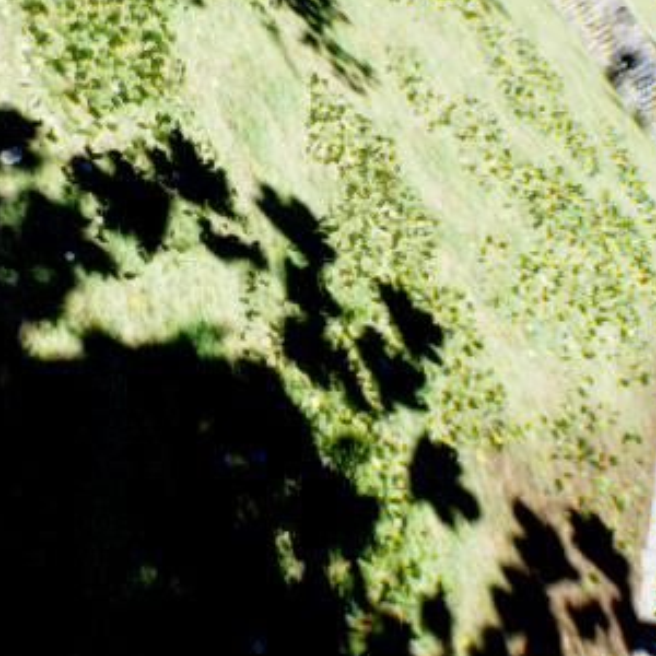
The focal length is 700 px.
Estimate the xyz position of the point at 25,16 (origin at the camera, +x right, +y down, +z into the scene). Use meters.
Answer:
(-2.16, -2.21, 4.44)

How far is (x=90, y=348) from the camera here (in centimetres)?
395

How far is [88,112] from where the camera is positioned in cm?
459

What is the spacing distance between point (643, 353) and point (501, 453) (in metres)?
5.27

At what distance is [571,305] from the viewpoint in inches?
391

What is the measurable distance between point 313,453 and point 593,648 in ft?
11.0

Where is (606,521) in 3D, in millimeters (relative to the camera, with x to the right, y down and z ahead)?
(2652, 1816, 8066)

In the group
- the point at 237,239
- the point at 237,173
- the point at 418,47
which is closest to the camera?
the point at 237,239

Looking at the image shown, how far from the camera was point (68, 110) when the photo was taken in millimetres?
4406

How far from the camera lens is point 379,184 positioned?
24.1 feet

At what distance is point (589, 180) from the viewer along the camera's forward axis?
13.5 m

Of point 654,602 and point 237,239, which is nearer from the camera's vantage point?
point 237,239

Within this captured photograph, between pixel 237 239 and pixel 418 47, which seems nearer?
pixel 237 239

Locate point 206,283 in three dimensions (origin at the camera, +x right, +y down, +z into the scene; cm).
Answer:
(-86, -32, 489)

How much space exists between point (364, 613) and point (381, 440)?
1.26 metres

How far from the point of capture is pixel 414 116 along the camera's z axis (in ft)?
29.3

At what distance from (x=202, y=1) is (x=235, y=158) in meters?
1.88

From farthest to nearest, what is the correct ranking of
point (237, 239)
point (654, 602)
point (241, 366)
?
point (654, 602), point (237, 239), point (241, 366)

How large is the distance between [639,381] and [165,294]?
802cm

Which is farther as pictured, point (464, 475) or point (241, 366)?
point (464, 475)

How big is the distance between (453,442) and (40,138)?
426 centimetres

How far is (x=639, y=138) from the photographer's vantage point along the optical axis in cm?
1897

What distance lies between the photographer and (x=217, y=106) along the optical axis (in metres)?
5.81
